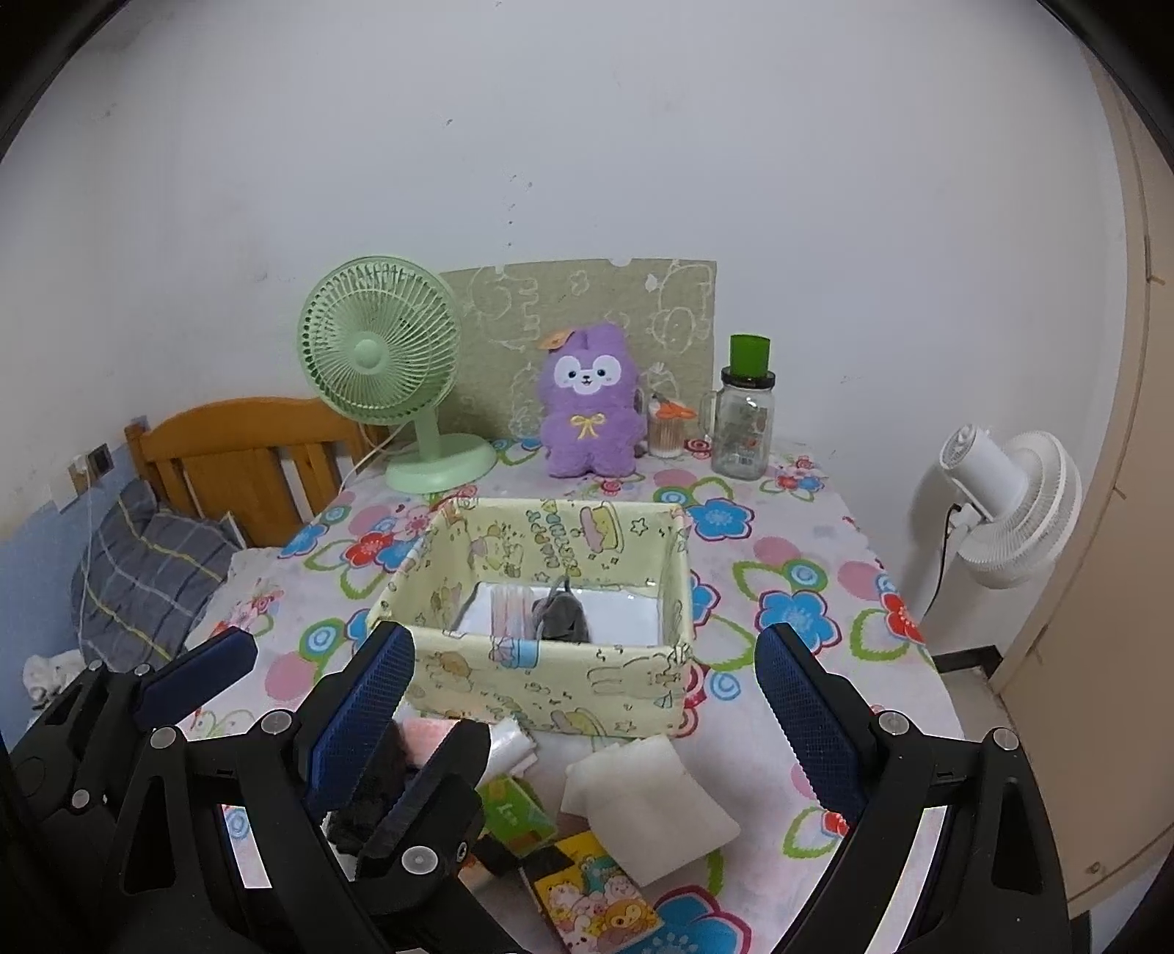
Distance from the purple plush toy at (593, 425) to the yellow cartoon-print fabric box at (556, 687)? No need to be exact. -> About 0.39 meters.
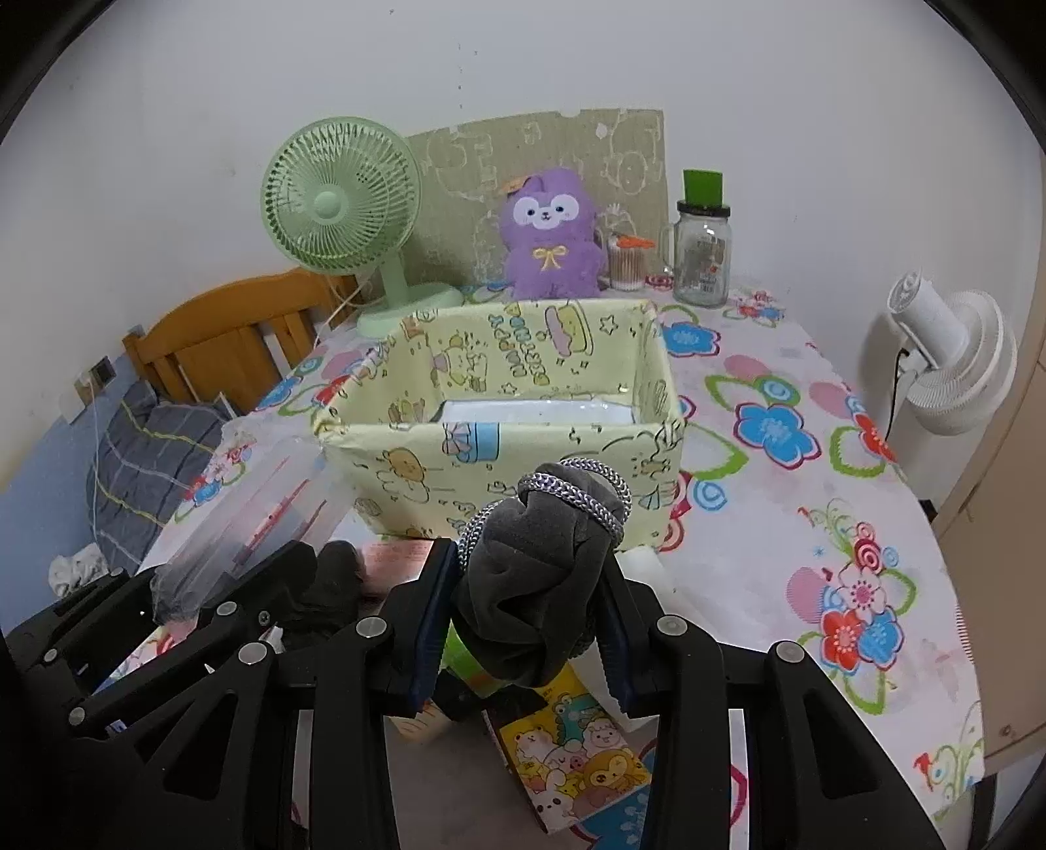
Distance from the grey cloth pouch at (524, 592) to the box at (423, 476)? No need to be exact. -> About 0.13 meters.
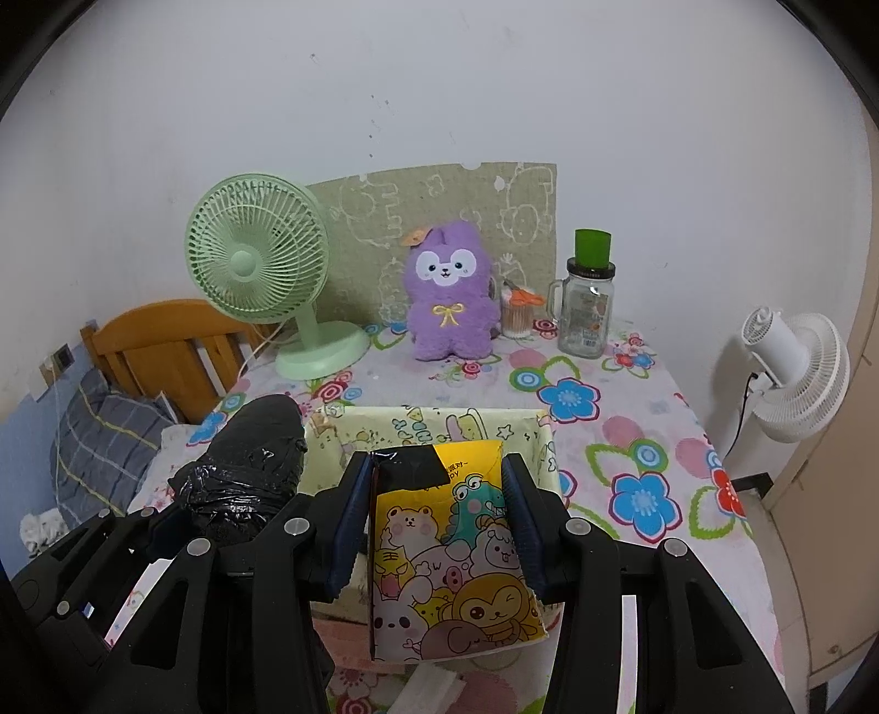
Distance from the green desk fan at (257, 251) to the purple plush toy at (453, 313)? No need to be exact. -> About 0.28 meters.
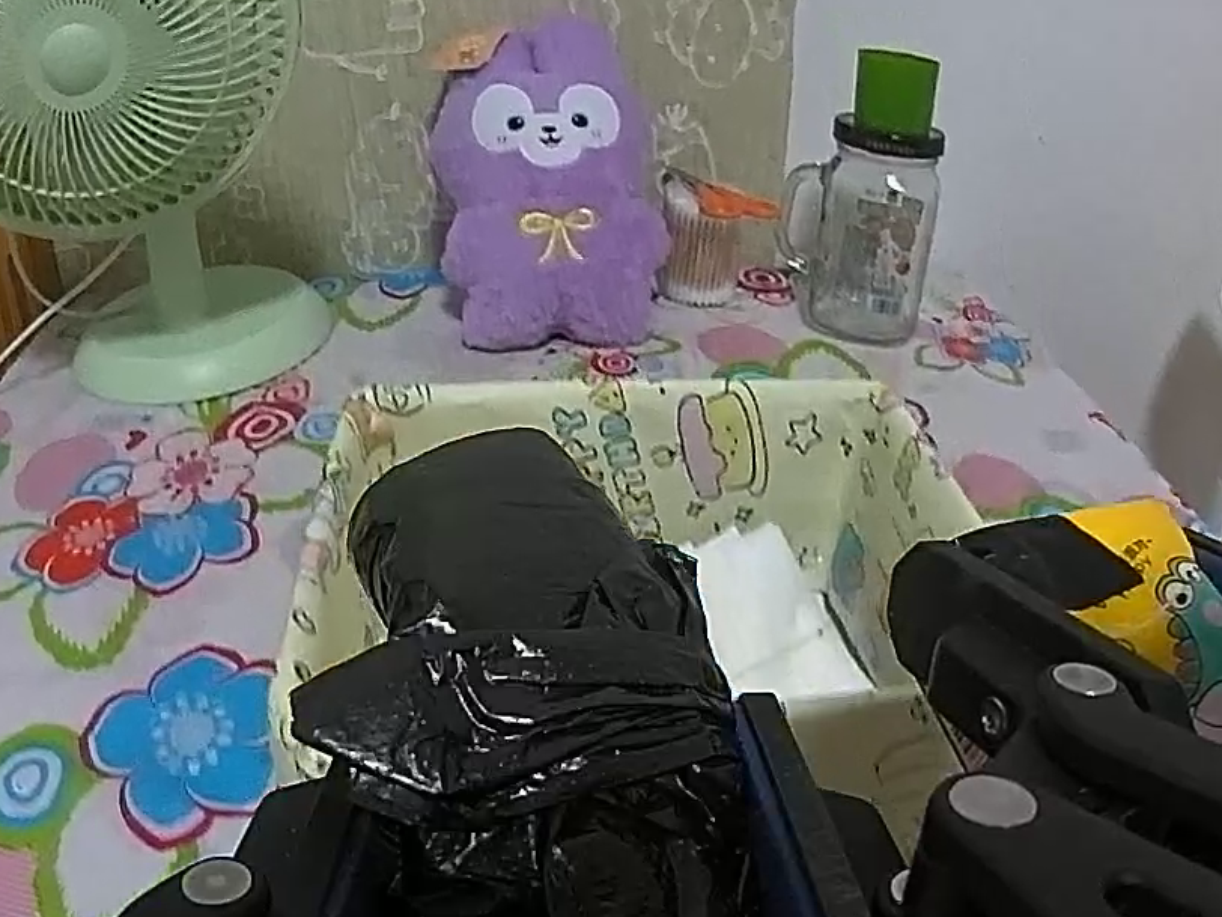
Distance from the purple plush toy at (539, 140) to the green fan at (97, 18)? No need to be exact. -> About 0.27 meters.
